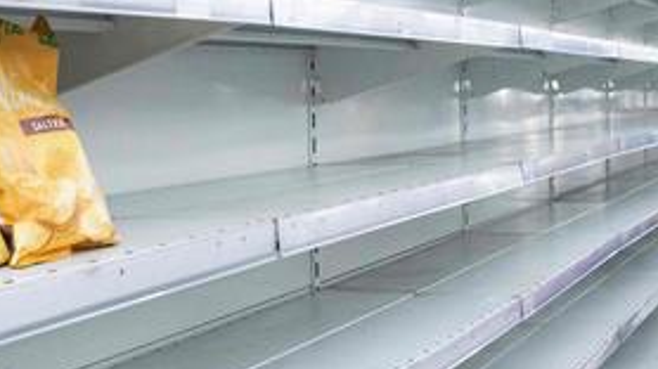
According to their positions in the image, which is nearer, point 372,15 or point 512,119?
point 372,15

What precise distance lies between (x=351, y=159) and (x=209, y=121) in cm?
85

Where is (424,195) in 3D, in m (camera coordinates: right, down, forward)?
(0.19, 0.02, 2.25)

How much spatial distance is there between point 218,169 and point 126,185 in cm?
38

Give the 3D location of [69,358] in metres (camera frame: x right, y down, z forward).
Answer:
(-0.47, 0.32, 1.98)

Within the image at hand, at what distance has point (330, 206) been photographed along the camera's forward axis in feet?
6.14

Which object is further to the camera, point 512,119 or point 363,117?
point 512,119

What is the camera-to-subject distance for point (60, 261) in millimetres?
1229

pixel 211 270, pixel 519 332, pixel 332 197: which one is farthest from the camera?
pixel 519 332

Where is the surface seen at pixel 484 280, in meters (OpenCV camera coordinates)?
(0.42, 0.26, 3.11)

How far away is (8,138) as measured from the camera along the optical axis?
1.24 m

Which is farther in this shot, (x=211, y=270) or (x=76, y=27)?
(x=76, y=27)

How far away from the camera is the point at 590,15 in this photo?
6.20 meters

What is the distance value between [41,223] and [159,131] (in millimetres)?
1002

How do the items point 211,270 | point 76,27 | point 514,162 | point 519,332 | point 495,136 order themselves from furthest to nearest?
1. point 495,136
2. point 519,332
3. point 514,162
4. point 76,27
5. point 211,270

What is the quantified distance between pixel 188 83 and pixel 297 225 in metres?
0.70

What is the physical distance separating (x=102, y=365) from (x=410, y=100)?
1.90 metres

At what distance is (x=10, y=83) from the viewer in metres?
1.29

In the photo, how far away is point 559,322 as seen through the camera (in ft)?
12.7

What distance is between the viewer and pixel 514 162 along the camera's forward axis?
2946mm

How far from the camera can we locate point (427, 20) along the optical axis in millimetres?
2237

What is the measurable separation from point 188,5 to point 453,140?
2861 mm

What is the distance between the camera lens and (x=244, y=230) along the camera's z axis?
5.13 ft
